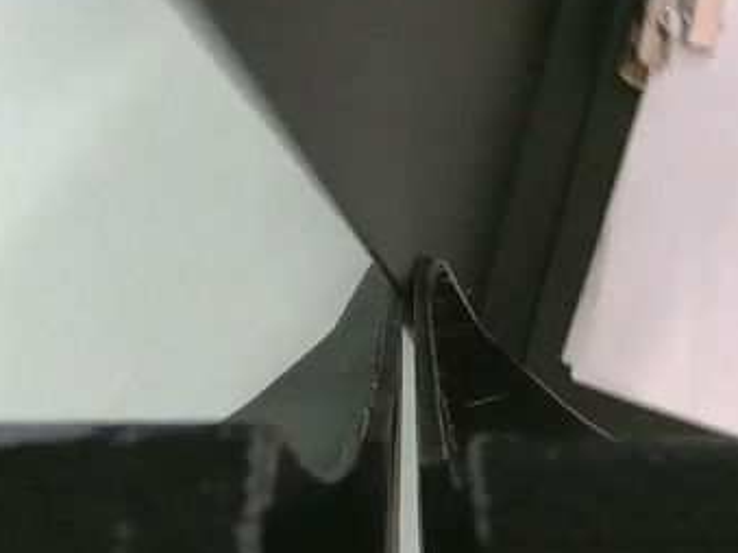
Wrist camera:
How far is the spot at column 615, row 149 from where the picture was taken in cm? 24.4cm or so.
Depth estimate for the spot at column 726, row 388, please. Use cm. Estimated at 23.1cm.
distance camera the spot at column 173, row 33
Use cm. It's 25.1cm away.
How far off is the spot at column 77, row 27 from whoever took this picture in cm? Approximately 25.1cm.
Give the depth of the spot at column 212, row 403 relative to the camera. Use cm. Depth: 22.7cm.
